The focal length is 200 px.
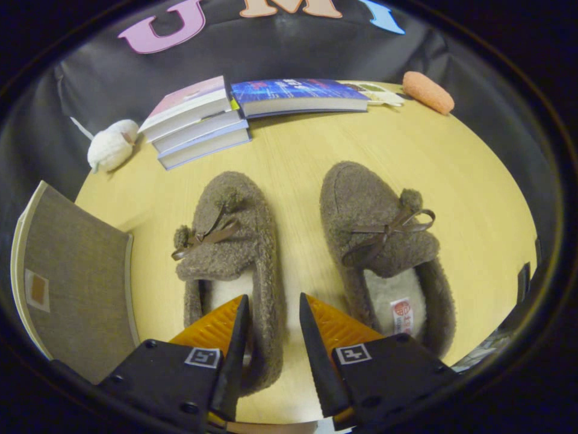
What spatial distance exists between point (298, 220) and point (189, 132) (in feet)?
0.796

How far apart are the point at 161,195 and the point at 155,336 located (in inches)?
9.27

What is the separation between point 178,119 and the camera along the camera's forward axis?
0.780 feet

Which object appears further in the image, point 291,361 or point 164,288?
point 164,288

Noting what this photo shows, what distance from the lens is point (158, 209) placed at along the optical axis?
24.9 centimetres

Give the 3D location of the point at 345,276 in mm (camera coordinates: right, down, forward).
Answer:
(42, 50, 135)

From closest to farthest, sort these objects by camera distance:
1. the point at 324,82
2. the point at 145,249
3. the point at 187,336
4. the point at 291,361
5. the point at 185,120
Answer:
the point at 187,336 < the point at 291,361 < the point at 145,249 < the point at 185,120 < the point at 324,82

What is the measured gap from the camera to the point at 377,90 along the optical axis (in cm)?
41.3

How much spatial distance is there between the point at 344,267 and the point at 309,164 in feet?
0.617

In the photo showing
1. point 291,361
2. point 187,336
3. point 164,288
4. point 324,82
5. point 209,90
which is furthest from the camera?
point 324,82

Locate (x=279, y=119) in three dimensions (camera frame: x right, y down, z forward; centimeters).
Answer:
(-1.6, -22.9, 35.7)

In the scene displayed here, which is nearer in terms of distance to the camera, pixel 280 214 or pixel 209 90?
pixel 280 214

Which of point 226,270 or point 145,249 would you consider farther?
point 145,249

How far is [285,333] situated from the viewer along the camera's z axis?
0.149 metres

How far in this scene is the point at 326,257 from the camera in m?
0.192

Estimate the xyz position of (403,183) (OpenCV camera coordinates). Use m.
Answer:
(0.164, -0.056, 0.247)

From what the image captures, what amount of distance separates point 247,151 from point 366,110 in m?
0.297

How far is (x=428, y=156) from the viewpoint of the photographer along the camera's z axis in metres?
0.283

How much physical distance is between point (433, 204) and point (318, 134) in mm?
228

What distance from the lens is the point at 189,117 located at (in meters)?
0.245

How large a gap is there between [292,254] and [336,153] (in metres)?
0.192

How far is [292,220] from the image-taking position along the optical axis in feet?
0.719

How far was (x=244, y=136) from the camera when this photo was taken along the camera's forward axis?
0.304 metres
